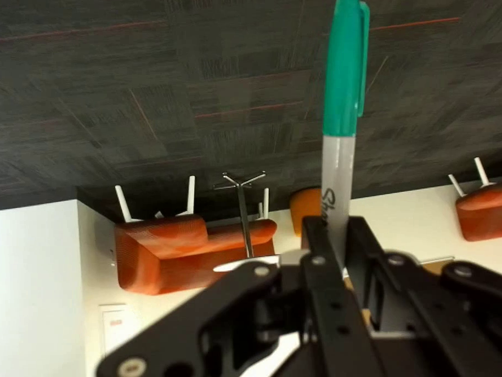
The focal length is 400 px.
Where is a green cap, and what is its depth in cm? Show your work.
Location: (347, 51)
Endpoints: (326, 66), (365, 69)
Span in the image = sqrt((365 - 326)^2 + (69 - 66)^2) = 39 px
Real span: about 1.4 cm
Depth = focal length * real span / span in the image = 400 * 1.4 / 39 = 14.4 cm
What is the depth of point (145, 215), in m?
3.938
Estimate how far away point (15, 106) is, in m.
1.841
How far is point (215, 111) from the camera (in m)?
2.222
